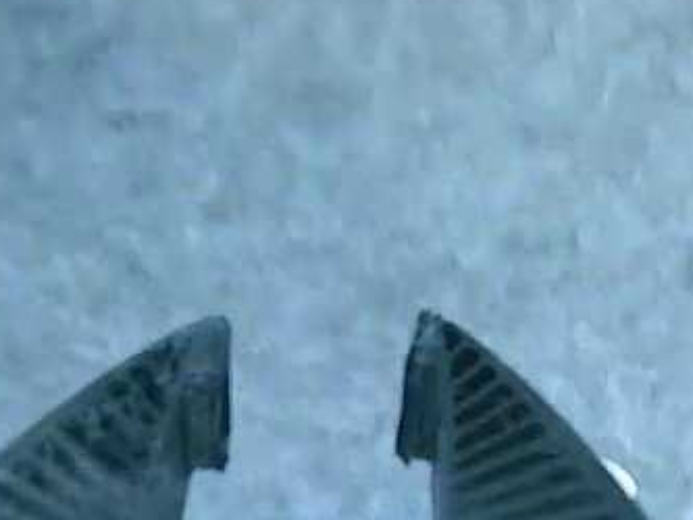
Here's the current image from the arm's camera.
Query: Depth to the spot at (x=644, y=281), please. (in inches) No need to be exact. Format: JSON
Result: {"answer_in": 9}
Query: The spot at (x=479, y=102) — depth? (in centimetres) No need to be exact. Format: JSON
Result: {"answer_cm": 22}
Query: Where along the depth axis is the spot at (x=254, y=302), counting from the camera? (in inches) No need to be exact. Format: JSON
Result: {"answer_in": 9}
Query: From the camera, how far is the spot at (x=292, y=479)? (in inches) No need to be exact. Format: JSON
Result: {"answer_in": 9}
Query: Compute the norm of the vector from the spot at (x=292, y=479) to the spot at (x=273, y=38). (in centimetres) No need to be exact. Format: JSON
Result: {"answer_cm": 11}
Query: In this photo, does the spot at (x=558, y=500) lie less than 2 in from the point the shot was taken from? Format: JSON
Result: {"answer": false}
